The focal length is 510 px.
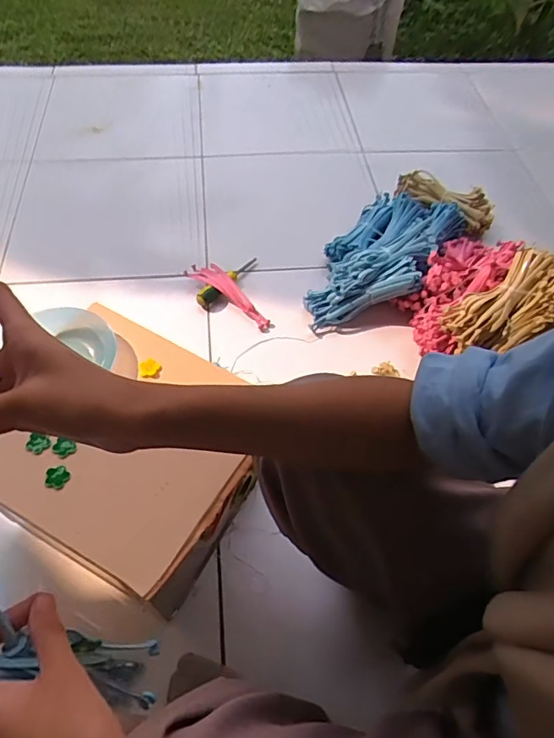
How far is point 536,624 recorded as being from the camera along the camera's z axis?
232mm

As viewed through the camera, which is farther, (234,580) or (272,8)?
(272,8)

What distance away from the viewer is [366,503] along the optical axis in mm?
407

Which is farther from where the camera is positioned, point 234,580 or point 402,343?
point 402,343

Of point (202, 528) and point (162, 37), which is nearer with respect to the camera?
point (202, 528)

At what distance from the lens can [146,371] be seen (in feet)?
1.863

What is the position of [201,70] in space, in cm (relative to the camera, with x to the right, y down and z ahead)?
(-19.9, -78.5, 133.9)

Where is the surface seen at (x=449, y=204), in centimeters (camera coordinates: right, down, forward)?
(34.0, -32.3, 100.2)

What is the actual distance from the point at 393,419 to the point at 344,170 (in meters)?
1.048

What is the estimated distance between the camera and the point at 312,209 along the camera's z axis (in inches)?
55.48

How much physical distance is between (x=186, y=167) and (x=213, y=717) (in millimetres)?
1154

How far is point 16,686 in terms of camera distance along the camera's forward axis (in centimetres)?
23.6

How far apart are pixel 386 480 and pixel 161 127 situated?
1.303 metres

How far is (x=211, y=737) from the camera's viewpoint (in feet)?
0.928

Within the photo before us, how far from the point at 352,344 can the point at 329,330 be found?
0.157ft

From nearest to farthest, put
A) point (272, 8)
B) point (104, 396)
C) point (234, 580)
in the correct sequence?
point (104, 396)
point (234, 580)
point (272, 8)

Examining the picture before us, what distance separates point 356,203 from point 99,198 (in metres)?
0.708

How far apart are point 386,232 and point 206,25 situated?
1589 mm

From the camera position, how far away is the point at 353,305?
0.889 meters

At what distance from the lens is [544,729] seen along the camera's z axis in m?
0.226

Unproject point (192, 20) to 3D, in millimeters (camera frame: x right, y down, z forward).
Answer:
(-333, -1380, 2019)

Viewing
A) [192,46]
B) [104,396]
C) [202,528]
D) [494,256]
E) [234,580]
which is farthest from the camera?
[192,46]

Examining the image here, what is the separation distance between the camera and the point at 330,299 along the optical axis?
2.931 feet
